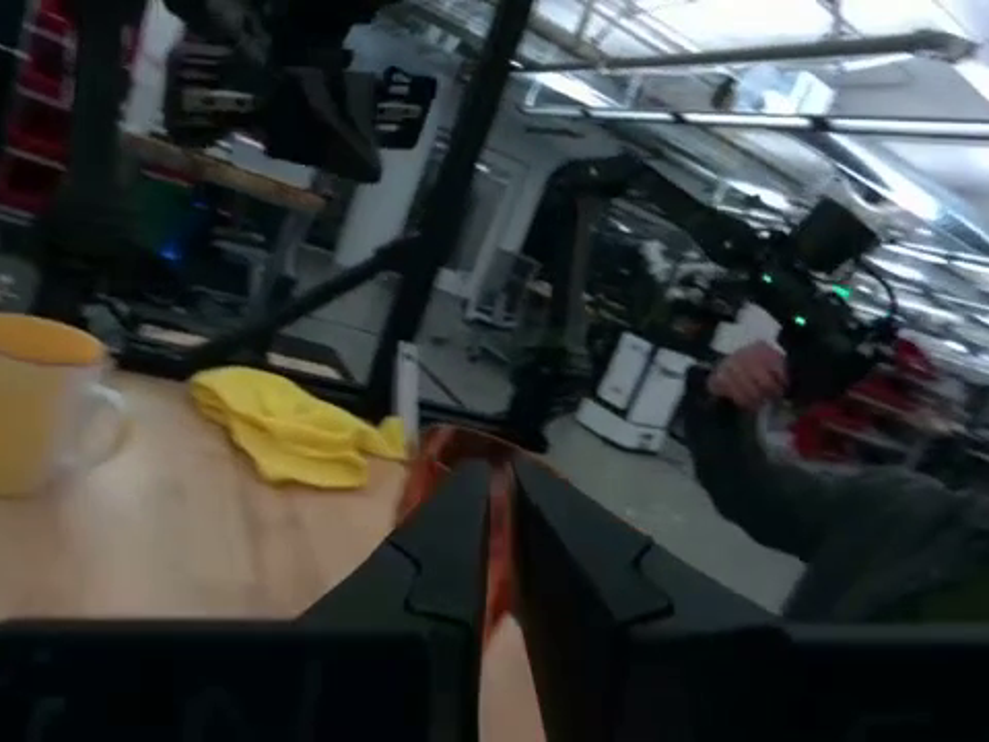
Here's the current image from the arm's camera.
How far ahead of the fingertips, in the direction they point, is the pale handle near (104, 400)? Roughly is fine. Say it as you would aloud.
Three hundred eighteen millimetres.
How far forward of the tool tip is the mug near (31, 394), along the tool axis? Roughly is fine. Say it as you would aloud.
Two hundred eighty-three millimetres.
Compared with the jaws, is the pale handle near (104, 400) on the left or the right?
Left.
